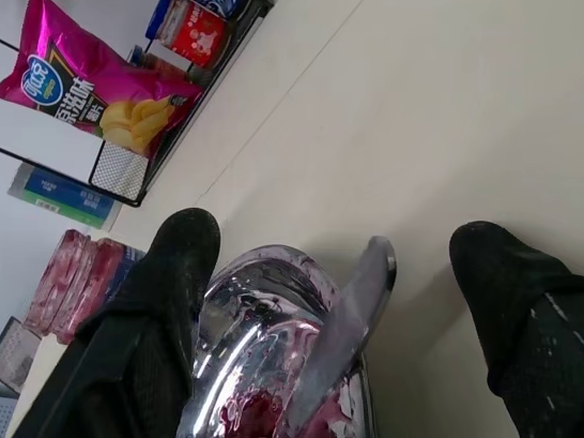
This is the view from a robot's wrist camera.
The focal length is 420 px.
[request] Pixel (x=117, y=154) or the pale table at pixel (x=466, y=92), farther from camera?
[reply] pixel (x=117, y=154)
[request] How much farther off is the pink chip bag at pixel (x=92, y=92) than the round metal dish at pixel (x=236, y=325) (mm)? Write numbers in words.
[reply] two hundred sixty-seven millimetres
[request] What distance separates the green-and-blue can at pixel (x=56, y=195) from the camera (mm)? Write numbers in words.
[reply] six hundred one millimetres
